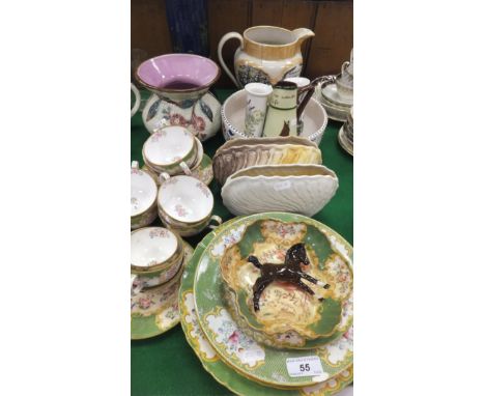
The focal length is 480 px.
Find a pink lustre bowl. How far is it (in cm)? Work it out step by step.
Position in the image: (177, 73)
Opposite edges: (136, 75), (220, 72)
Size in pixels = √((220 - 136)² + (75 - 72)²) = 84 px
Physical size ≈ 19.9 cm
Distance from the camera = focal length × physical size / size in pixels = 480 × 19.9 / 84 = 113.7 cm
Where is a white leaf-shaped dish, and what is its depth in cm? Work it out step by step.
Position in the image: (280, 189)
Opposite edges: (221, 193), (338, 185)
Size in pixels = √((338 - 221)² + (193 - 185)²) = 117 px
Physical size ≈ 21.4 cm
Distance from the camera = focal length × physical size / size in pixels = 480 × 21.4 / 117 = 87.8 cm
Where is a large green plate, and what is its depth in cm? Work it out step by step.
Position in the image: (237, 339)
Opposite edges: (210, 242), (306, 385)
Size in pixels = √((306 - 210)² + (385 - 242)²) = 172 px
Physical size ≈ 26.5 cm
Distance from the camera = focal length × physical size / size in pixels = 480 × 26.5 / 172 = 74.0 cm
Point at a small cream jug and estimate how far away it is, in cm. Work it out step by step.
Position in the image: (265, 54)
Opposite edges: (221, 64), (314, 34)
Size in pixels = √((314 - 221)² + (64 - 34)²) = 98 px
Physical size ≈ 22.8 cm
Distance from the camera = focal length × physical size / size in pixels = 480 × 22.8 / 98 = 111.7 cm
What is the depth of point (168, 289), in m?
0.856
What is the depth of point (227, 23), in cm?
124.9
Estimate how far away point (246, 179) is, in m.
0.858
